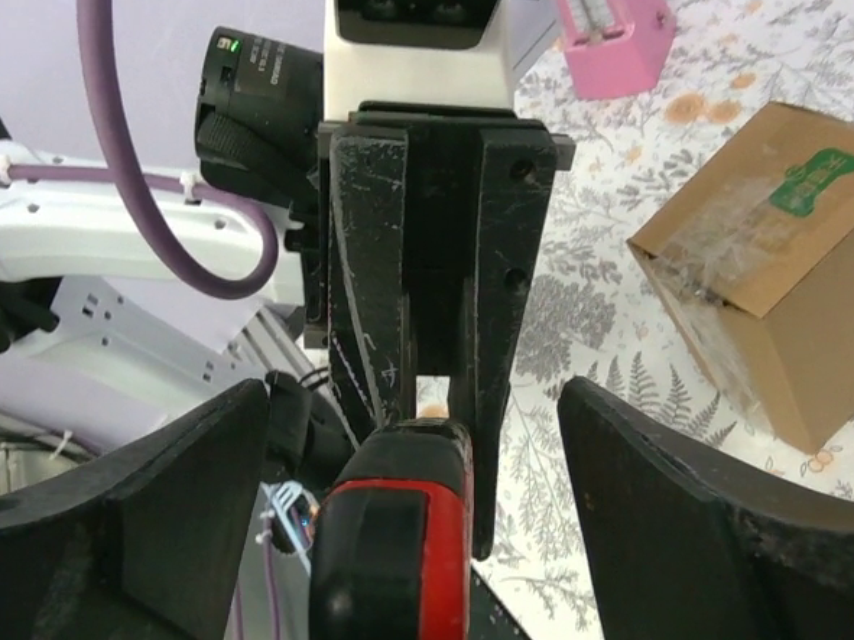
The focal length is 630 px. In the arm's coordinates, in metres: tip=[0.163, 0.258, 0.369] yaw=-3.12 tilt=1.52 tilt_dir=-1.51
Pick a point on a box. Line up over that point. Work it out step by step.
Box: at (786, 253)
Going straight down, the gripper lands at: (742, 623)
Gap right in the image ≈ 0.094 m
Gap up in the image ≈ 0.130 m
Image right, in the arm's axes = (cos(yaw), sin(yaw)) = (cos(-3.12), sin(-3.12)) = (-1.000, -0.022)
Image up, in the arm's axes = (-sin(yaw), cos(yaw)) = (0.022, -1.000)
Move = gap right × image right + gap up × image up = 0.094 × (-1.000, -0.022) + 0.130 × (0.022, -1.000) = (-0.091, -0.132) m
New position = tip + move = (0.163, 0.258) + (-0.091, -0.132) = (0.072, 0.126) m
Distance to move = √((-0.091)² + (-0.132)²) = 0.160 m
Lined up before moving (within 0.02 m)? 0.160 ≥ 0.02, so no
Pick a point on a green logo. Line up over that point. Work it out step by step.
Green logo: at (808, 178)
Going straight down, the gripper lands at: (742, 623)
Gap right in the image ≈ 0.118 m
Gap up in the image ≈ 0.170 m
Image right, in the arm's axes = (cos(yaw), sin(yaw)) = (cos(-3.12), sin(-3.12)) = (-1.000, -0.022)
Image up, in the arm's axes = (-sin(yaw), cos(yaw)) = (0.022, -1.000)
Move = gap right × image right + gap up × image up = 0.118 × (-1.000, -0.022) + 0.170 × (0.022, -1.000) = (-0.114, -0.173) m
New position = tip + move = (0.163, 0.258) + (-0.114, -0.173) = (0.049, 0.085) m
Distance to move = √((-0.114)² + (-0.173)²) = 0.207 m
Lined up before moving (within 0.02 m)? 0.207 ≥ 0.02, so no
